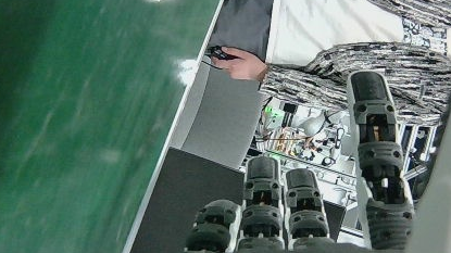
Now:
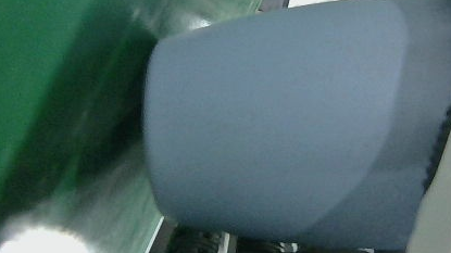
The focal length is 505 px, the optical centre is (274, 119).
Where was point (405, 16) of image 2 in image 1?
moved
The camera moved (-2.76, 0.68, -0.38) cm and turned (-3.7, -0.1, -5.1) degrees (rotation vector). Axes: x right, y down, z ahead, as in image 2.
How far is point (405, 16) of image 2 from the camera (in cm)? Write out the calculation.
Match in image 1: it moved, so can't triangulate
Depth by eye ≈ 12.0 cm
